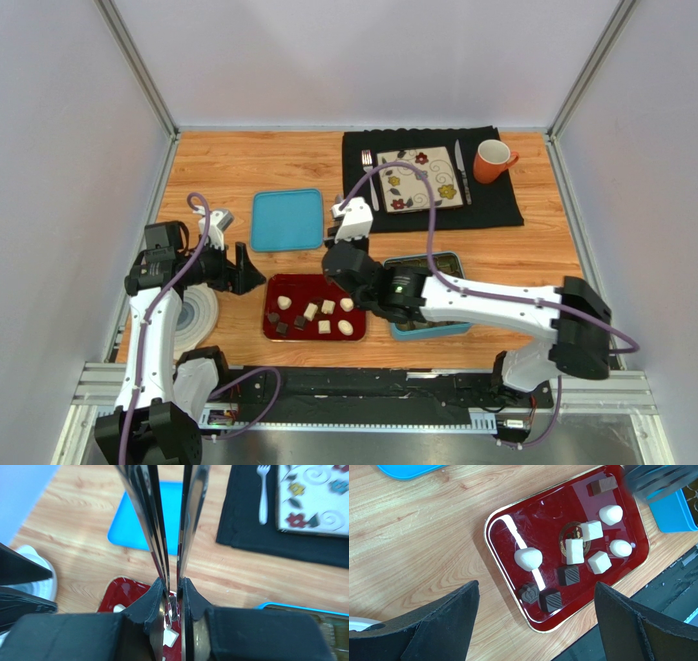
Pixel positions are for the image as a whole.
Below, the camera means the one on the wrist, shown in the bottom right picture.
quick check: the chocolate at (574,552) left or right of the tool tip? Right.
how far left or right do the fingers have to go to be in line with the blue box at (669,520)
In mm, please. 220 millimetres right.
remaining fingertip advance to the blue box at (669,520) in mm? 208 millimetres.
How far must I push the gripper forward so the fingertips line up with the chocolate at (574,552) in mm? 121 millimetres.
